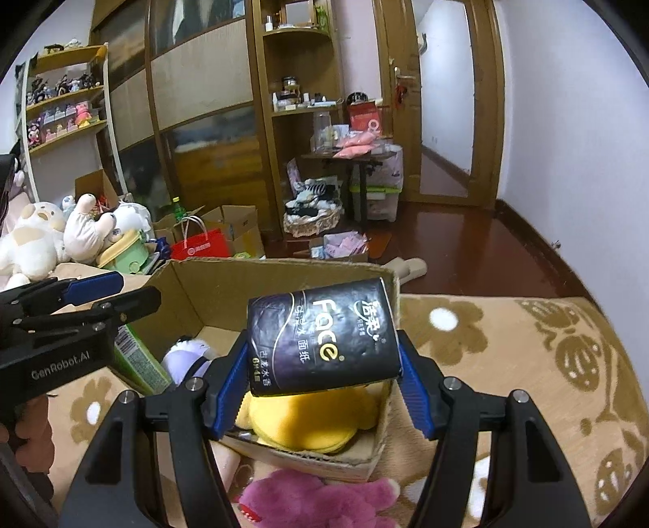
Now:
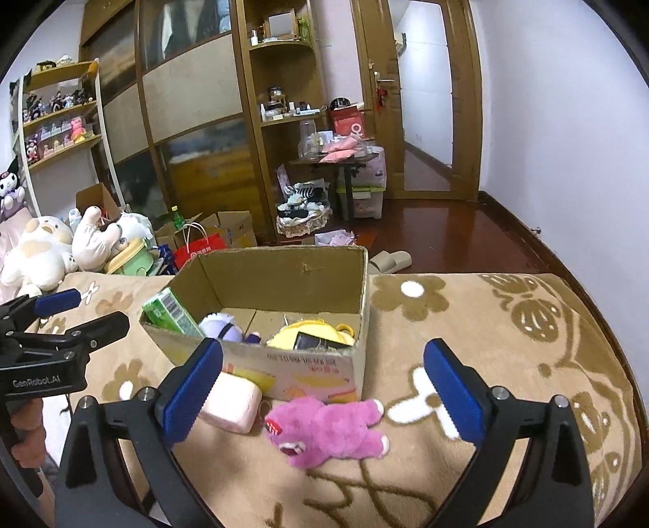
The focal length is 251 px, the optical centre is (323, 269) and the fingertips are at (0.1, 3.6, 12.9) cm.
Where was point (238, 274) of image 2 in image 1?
[223, 288]
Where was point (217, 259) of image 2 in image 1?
[197, 269]
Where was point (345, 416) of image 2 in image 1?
[349, 510]
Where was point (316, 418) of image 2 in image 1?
[310, 508]
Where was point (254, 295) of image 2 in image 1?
[241, 315]
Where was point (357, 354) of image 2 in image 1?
[374, 460]
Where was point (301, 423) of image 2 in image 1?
[288, 513]
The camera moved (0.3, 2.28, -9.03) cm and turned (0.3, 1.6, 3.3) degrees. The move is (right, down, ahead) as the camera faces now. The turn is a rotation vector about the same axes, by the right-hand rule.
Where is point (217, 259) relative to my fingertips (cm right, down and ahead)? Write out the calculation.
Match in image 1: (197, 269)
Lens distortion: too large to triangulate
Estimated depth ≈ 33.1 cm
Right of the camera ≈ -15.0 cm
Down from the camera ≈ -1.5 cm
Offset = (right, down, depth) - fingertips = (-15.0, -1.5, 33.1) - (0.1, 3.6, 12.9) = (-15.1, -5.1, 20.2) cm
Would the fingertips close on that exact spot? no
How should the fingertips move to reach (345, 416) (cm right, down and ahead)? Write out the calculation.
Match in image 1: (349, 510)
Lens distortion: too large to triangulate
Estimated depth ≈ 19.3 cm
Right of the camera ≈ 1.9 cm
Down from the camera ≈ 12.9 cm
Offset = (right, down, depth) - fingertips = (1.9, 12.9, 19.3) - (0.1, 3.6, 12.9) = (1.8, 9.3, 6.4) cm
Would the fingertips close on that exact spot? no
